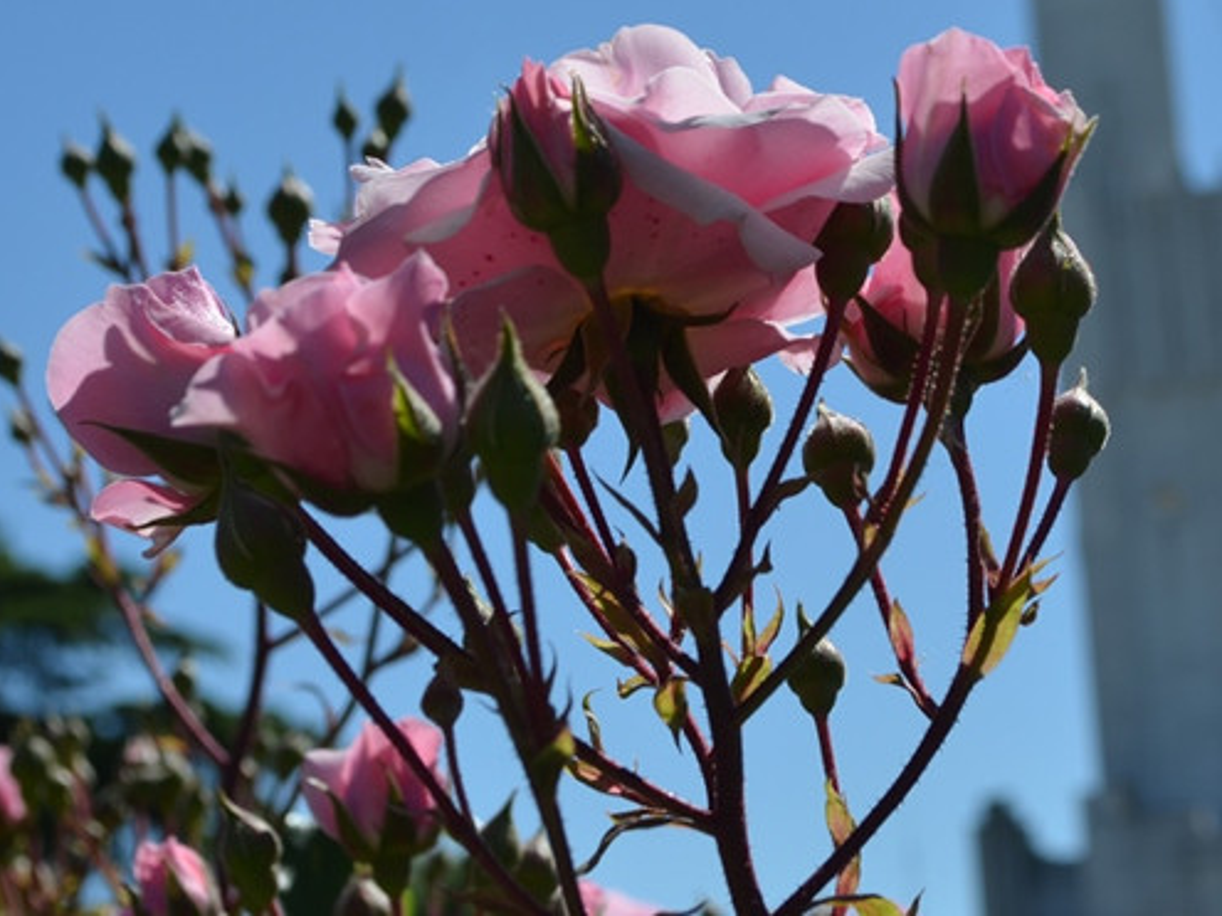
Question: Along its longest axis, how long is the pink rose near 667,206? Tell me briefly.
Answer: Somewhere around 75 mm.

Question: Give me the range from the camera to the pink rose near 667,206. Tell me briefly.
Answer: It's about 537 mm away.

